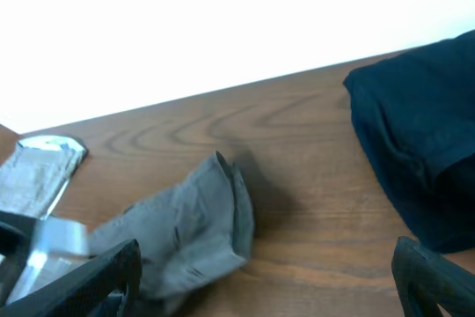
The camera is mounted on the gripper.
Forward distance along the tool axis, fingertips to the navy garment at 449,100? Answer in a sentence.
In the gripper's forward direction, the gap from the tips to the navy garment at 449,100 measures 21.1cm.

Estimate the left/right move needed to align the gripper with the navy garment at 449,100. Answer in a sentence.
Taken left-right from the claw, the navy garment at 449,100 is located 18.4cm right.

